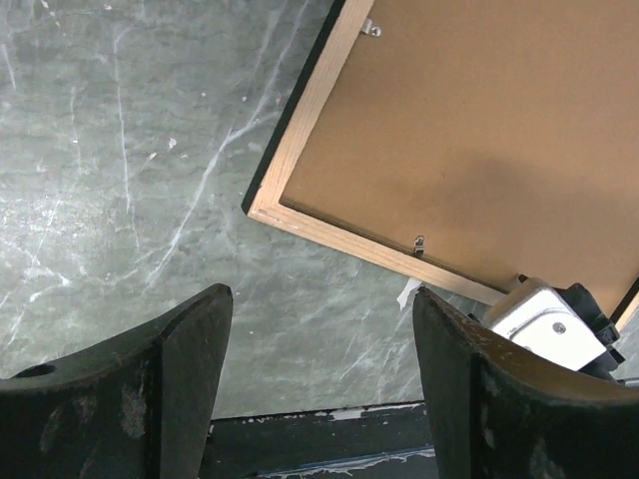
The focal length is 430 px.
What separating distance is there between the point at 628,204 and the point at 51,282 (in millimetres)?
484

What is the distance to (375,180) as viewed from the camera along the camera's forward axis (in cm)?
29.7

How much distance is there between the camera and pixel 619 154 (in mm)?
372

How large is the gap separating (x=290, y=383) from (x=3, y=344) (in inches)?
7.73

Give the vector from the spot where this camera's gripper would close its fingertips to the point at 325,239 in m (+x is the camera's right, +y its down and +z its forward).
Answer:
(0.004, -0.018, 0.141)

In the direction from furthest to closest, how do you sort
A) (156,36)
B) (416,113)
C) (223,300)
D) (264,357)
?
(264,357) > (416,113) > (156,36) > (223,300)

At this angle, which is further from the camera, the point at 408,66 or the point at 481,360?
the point at 408,66

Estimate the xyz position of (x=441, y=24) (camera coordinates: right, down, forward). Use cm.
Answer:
(7.8, -13.7, 27.0)

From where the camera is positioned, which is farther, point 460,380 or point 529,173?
point 529,173

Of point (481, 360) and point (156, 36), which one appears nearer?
point (481, 360)

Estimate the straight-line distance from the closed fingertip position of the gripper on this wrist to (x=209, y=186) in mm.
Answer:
147

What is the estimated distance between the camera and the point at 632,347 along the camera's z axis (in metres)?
0.520

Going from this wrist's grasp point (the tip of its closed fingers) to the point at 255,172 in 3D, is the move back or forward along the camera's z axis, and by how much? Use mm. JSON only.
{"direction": "forward", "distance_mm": 125}

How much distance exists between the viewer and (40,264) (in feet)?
0.835

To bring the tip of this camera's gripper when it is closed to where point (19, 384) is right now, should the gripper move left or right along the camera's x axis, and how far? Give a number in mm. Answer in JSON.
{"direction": "left", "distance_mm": 45}

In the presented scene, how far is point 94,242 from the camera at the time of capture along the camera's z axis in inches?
10.22

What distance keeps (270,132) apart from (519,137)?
19.7cm

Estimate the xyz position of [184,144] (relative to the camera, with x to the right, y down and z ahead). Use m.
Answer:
(-0.078, -0.055, 0.254)

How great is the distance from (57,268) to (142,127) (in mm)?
98

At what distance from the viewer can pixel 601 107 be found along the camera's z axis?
344 millimetres

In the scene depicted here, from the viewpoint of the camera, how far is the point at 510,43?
29.6cm

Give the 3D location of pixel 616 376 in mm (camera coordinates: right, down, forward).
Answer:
(384, 178, 534)

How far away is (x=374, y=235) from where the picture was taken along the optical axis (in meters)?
0.315

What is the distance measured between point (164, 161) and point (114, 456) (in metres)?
0.206

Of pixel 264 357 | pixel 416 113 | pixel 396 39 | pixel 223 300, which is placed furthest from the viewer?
pixel 264 357

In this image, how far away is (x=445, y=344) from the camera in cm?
10.1

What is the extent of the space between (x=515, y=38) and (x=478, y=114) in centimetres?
5.6
